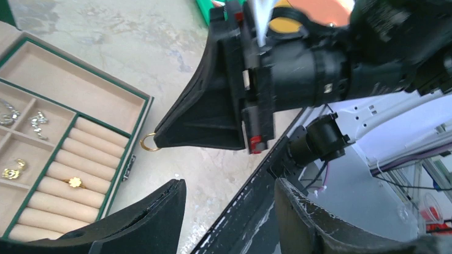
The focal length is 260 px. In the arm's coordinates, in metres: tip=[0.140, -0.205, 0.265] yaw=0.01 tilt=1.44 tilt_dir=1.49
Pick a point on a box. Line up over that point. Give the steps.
Box: at (62, 115)
Going straight down, the gripper lands at: (114, 252)
Error right in the picture ≈ -0.106 m
Error up in the picture ≈ 0.133 m
Picture right, in the arm's axes = (cos(yaw), sin(yaw)) = (cos(0.01), sin(0.01)) = (1.000, 0.010)
Picture up, in the arm's axes = (-sin(yaw), cos(yaw)) = (-0.010, 1.000)
Move = error right × picture right + error up × picture up = -0.106 × (1.000, 0.010) + 0.133 × (-0.010, 1.000) = (-0.107, 0.132) m
Goal = tip + move = (0.140, -0.205) + (-0.107, 0.132) = (0.033, -0.073) m
Length of the move = √((-0.107)² + 0.132²) = 0.170 m
Lined up before moving (within 0.02 m)? 0.170 ≥ 0.02, so no
